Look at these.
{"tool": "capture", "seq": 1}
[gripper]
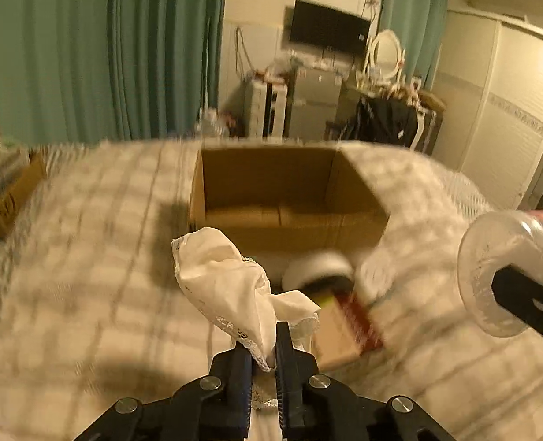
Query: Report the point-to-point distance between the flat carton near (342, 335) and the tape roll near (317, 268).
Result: Estimated: 2.9 in.
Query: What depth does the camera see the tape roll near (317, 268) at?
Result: Its depth is about 10.9 in.
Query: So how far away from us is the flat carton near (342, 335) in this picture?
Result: Depth: 9.1 in.
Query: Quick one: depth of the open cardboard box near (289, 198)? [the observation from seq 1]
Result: Looks like 18.5 in.
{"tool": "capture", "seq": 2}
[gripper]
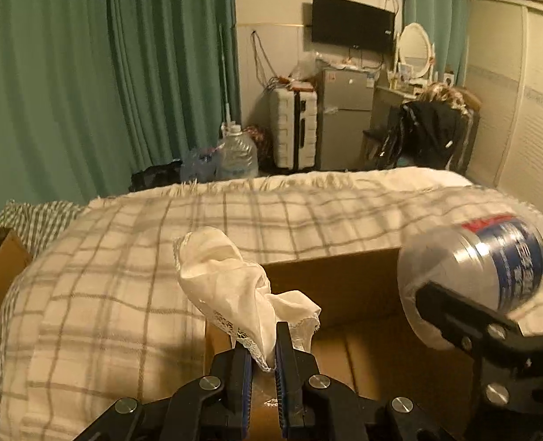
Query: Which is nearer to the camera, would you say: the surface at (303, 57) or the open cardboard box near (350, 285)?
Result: I'd say the open cardboard box near (350, 285).
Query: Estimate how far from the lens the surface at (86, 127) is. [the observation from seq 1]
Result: It's roughly 55.7 in from the lens.
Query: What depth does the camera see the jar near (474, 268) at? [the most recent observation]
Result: It's roughly 3.7 in from the lens.
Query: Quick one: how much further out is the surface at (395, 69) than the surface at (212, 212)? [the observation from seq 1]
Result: 70.4 in behind.
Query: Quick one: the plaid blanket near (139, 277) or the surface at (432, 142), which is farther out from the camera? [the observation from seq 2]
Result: The surface at (432, 142).
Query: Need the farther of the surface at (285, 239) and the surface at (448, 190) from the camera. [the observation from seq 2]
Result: The surface at (448, 190) is more distant.
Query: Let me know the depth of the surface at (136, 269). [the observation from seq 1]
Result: 10.4 in, roughly.
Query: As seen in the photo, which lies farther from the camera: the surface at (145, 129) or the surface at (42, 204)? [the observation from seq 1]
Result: I'd go with the surface at (145, 129).
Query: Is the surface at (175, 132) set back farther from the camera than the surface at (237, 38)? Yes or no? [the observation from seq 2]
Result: Yes
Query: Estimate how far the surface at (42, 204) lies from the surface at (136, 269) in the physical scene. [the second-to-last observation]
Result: Roughly 9.6 in in a straight line.
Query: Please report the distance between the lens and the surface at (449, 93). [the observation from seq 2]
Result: The surface at (449, 93) sits about 44.7 in away.
